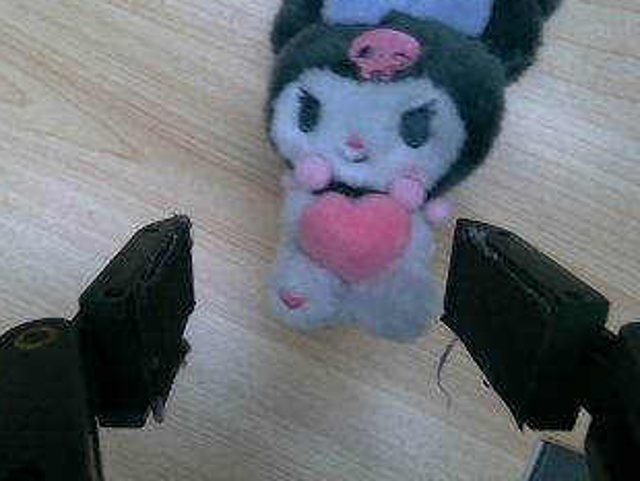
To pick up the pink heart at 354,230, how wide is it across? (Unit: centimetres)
3 centimeters
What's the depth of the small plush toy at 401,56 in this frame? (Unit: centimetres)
12 centimeters
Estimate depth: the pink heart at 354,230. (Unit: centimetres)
12 centimeters
